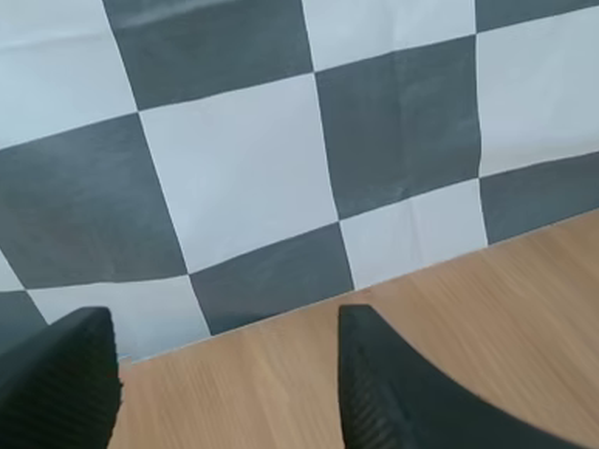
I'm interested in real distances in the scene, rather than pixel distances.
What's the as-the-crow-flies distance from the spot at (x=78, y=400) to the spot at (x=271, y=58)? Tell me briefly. 17.2 inches
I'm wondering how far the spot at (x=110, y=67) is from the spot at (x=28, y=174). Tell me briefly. Just about 4.4 inches.
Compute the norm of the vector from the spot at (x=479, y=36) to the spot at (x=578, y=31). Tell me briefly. 3.9 inches or so.
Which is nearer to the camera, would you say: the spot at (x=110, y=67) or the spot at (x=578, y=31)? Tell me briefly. The spot at (x=110, y=67).
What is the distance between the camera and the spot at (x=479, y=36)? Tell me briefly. Approximately 21.2 inches.
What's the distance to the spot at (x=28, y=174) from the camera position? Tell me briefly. Close to 19.4 inches.
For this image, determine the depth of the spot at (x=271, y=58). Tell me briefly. The depth is 19.9 inches.
